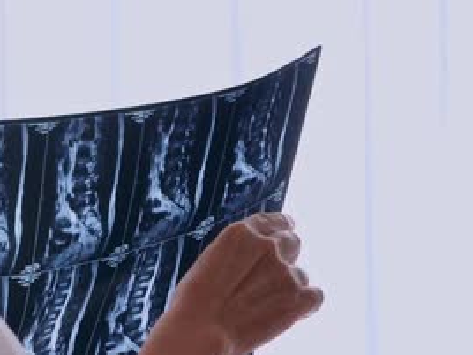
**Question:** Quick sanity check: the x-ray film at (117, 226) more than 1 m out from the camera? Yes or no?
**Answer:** yes

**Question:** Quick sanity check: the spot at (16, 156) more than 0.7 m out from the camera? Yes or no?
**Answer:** yes

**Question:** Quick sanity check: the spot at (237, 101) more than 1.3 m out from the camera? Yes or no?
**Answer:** yes

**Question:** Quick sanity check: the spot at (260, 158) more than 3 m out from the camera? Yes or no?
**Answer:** no

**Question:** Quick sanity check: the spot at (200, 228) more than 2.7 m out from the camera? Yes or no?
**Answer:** no

